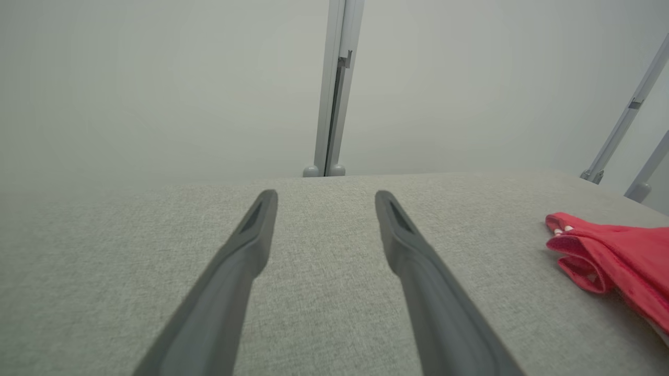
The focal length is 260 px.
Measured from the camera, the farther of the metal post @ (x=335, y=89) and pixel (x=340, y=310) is the metal post @ (x=335, y=89).
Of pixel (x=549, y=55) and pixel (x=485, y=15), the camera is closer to pixel (x=485, y=15).
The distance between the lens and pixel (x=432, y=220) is 24.9 cm.
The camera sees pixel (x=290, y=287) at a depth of 16.3 cm.
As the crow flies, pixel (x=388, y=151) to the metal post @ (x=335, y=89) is 21.3 cm.
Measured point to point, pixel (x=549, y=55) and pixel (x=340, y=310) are 85.4 cm apart.
